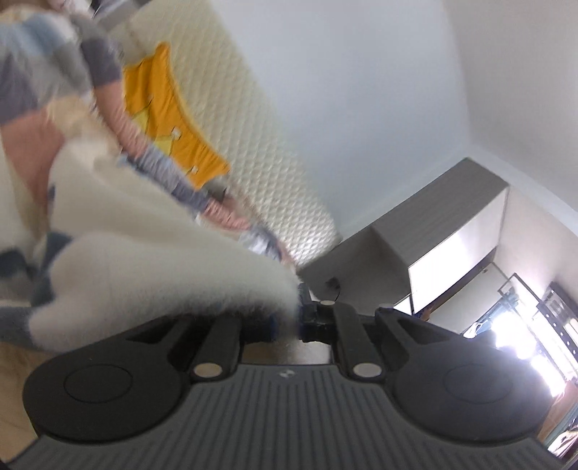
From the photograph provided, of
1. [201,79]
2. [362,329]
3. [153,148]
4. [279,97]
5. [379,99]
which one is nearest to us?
[362,329]

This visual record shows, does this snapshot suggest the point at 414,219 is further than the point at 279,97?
Yes

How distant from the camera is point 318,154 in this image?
153.4 centimetres

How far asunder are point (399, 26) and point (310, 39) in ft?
2.156

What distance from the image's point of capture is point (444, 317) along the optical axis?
2165mm

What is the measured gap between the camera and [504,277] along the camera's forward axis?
2066 mm

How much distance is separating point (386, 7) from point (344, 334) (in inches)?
72.85

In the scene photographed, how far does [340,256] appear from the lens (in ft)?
6.353

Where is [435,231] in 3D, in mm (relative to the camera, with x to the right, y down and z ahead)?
(991, 21, 1643)

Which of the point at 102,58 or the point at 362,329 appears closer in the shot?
the point at 362,329

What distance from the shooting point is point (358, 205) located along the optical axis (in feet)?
6.035

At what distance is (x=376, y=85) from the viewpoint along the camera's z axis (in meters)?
1.430

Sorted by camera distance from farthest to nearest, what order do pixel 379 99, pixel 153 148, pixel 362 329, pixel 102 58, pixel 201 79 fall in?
1. pixel 379 99
2. pixel 201 79
3. pixel 153 148
4. pixel 102 58
5. pixel 362 329

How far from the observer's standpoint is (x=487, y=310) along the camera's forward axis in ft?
6.454

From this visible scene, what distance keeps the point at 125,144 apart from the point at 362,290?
1850 mm

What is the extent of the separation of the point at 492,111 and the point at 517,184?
0.647m

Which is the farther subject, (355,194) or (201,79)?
(355,194)

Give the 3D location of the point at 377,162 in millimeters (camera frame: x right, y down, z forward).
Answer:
(594, -438, 1716)

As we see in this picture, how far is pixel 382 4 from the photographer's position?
114.3cm

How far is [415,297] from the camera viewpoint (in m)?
1.782

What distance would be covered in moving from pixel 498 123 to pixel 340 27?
1527 millimetres

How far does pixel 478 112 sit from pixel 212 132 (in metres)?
2.112

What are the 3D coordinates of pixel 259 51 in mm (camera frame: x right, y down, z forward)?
(-142, -866, 1127)
